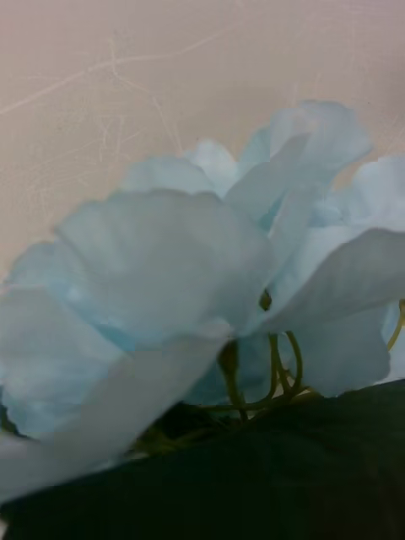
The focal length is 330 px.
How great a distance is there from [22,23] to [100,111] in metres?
0.046

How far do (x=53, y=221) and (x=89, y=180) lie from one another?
21 mm

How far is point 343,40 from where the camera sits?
143 millimetres

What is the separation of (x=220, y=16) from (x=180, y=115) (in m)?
0.047

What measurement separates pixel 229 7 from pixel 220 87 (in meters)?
0.035

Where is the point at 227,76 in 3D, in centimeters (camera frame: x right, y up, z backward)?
(1.1, 8.1, -13.7)

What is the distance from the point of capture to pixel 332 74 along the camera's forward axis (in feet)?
0.466

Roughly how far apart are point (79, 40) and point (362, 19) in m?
0.122

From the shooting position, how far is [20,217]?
12.8cm

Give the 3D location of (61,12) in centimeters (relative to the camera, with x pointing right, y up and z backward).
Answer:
(-5.6, 10.4, -13.1)

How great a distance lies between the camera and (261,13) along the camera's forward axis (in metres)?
0.140

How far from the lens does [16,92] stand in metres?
0.129

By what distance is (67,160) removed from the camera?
130 mm

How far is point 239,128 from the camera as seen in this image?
137mm

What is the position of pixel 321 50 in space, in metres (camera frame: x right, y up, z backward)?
(0.053, 0.096, -0.142)

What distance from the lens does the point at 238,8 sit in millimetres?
139

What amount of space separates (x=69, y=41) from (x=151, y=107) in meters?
0.042

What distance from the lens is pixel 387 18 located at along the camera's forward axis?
5.73 inches
